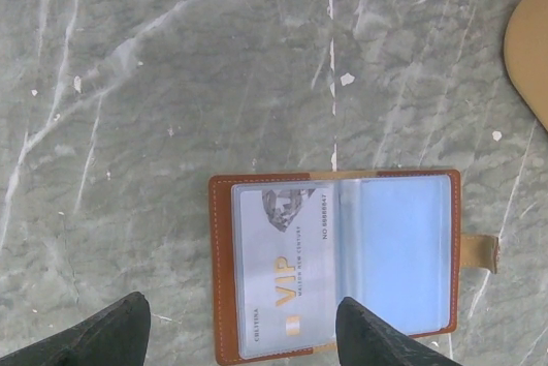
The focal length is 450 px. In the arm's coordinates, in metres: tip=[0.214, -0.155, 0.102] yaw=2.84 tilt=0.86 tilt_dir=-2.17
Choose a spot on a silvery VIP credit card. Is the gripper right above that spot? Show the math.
Silvery VIP credit card: at (284, 210)
Going straight down, the gripper lands at: (192, 268)
Offset right in the image ≈ 0.048 m
Offset up in the image ≈ 0.032 m
Image right, in the arm's axes = (cos(yaw), sin(yaw)) = (cos(2.84), sin(2.84)) = (-0.955, 0.297)
Image up, in the arm's axes = (-sin(yaw), cos(yaw)) = (-0.297, -0.955)
Move = offset right × image right + offset up × image up = 0.048 × (-0.955, 0.297) + 0.032 × (-0.297, -0.955) = (-0.055, -0.016) m
Goal = tip + move = (0.214, -0.155) + (-0.055, -0.016) = (0.159, -0.171) m
Distance to move = √((-0.055)² + (-0.016)²) = 0.057 m
Lined up (within 0.02 m)? 0.057 ≥ 0.02, so no
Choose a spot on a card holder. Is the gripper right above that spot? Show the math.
Card holder: at (326, 236)
Going straight down, the gripper lands at: (192, 268)
Offset right in the image ≈ 0.073 m
Offset up in the image ≈ 0.018 m
Image right, in the arm's axes = (cos(yaw), sin(yaw)) = (cos(2.84), sin(2.84)) = (-0.955, 0.297)
Image up, in the arm's axes = (-sin(yaw), cos(yaw)) = (-0.297, -0.955)
Move = offset right × image right + offset up × image up = 0.073 × (-0.955, 0.297) + 0.018 × (-0.297, -0.955) = (-0.075, 0.004) m
Goal = tip + move = (0.214, -0.155) + (-0.075, 0.004) = (0.139, -0.151) m
Distance to move = √((-0.075)² + 0.004²) = 0.075 m
Lined up (within 0.02 m)? 0.075 ≥ 0.02, so no
